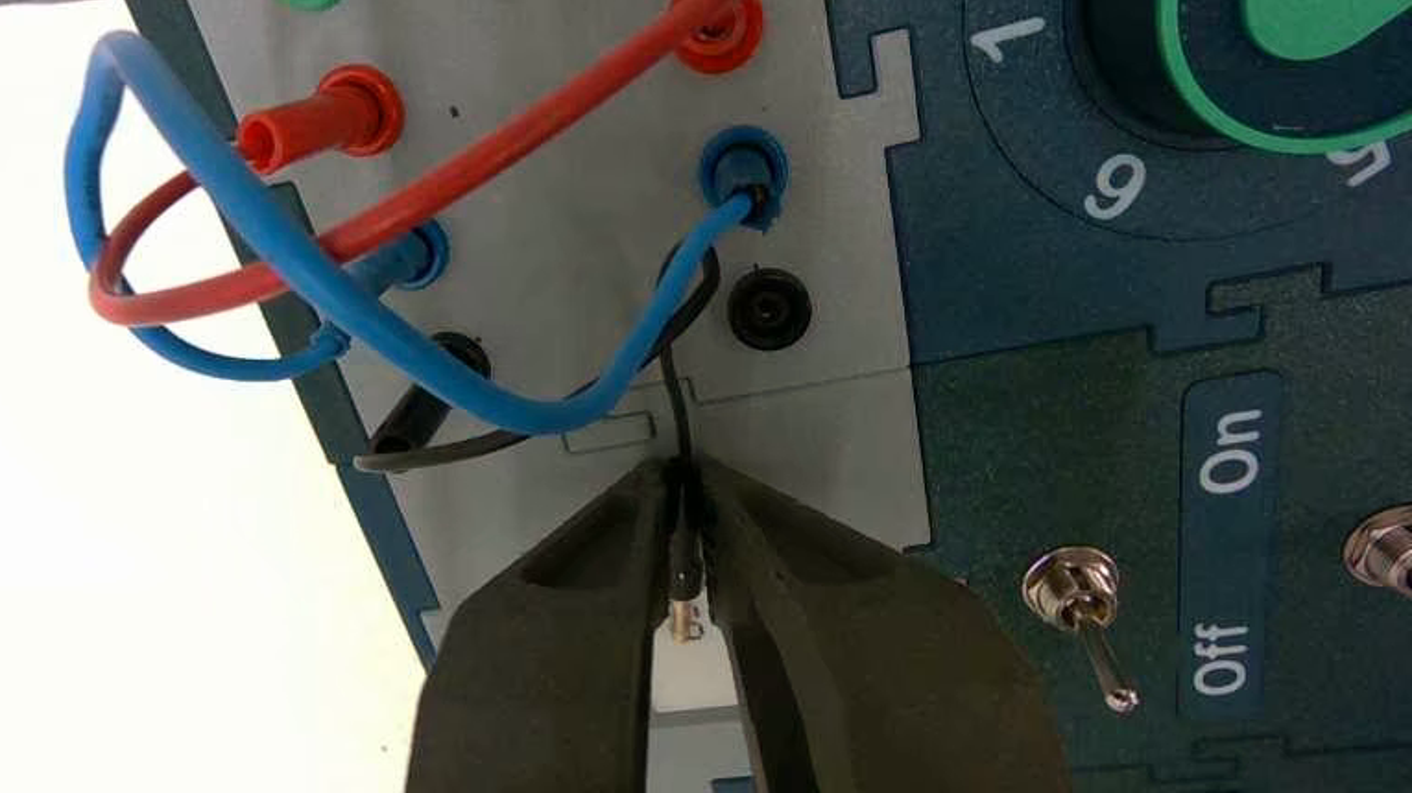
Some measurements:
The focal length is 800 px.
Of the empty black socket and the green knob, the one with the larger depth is the empty black socket.
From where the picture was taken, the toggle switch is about 14 centimetres away.
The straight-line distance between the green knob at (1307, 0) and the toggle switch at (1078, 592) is 10 centimetres.
